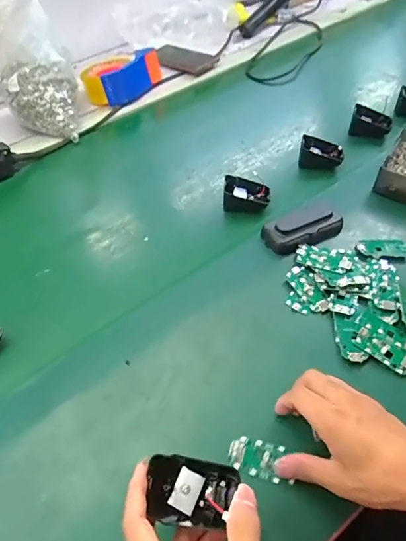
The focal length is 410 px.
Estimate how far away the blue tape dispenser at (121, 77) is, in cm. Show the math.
Edge pixels: (86, 92), (160, 66)
Actual size ≈ 15.9 cm
Apparent size = sqrt((160 - 86)^2 + (92 - 66)^2) = 78 px
Distance from the camera = focal length * actual size / apparent size = 410 * 15.9 / 78 = 83.6 cm
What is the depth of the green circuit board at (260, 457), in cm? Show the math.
Edge pixels: (232, 441), (284, 455)
Actual size ≈ 5.1 cm
Apparent size = sqrt((284 - 232)^2 + (455 - 441)^2) = 54 px
Distance from the camera = focal length * actual size / apparent size = 410 * 5.1 / 54 = 38.7 cm
